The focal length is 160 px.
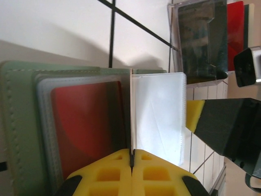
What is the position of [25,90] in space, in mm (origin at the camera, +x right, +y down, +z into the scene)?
(-48, -4, 73)

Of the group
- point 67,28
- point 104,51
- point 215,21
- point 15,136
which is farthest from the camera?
point 215,21

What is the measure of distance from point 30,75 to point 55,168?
48 millimetres

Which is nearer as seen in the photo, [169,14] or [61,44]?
[61,44]

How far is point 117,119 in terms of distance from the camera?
120 millimetres

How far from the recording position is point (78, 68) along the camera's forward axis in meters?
0.10

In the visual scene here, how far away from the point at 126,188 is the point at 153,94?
0.09m

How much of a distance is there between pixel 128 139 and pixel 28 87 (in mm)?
81

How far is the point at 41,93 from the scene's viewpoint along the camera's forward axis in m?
0.08

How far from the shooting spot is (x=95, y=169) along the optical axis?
6.9 cm

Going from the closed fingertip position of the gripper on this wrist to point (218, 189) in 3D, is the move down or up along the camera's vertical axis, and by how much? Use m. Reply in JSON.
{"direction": "down", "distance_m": 0.254}

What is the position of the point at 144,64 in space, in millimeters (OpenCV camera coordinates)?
(14, -33, 155)

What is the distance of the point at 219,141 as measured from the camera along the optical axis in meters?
0.16

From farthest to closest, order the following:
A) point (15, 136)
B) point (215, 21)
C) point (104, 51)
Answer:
point (215, 21) → point (104, 51) → point (15, 136)

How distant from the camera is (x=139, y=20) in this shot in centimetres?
14.6

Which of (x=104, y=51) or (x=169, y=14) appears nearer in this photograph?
(x=104, y=51)

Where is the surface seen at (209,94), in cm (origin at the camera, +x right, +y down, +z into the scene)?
(17.9, -1.1, 36.3)

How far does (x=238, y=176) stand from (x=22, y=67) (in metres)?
0.77

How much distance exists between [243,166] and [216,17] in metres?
0.16

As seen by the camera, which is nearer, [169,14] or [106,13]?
[106,13]

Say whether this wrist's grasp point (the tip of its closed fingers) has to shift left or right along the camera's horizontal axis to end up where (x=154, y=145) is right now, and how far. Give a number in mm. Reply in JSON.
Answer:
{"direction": "right", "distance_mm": 20}

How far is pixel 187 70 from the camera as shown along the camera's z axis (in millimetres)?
208

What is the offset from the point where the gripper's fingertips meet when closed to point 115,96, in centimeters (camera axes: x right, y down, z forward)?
(-1.2, -3.6, 2.6)

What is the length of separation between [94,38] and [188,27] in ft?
0.43

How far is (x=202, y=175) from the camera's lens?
1.133ft

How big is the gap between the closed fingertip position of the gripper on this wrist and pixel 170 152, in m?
0.06

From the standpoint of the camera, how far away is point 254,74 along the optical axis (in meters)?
0.17
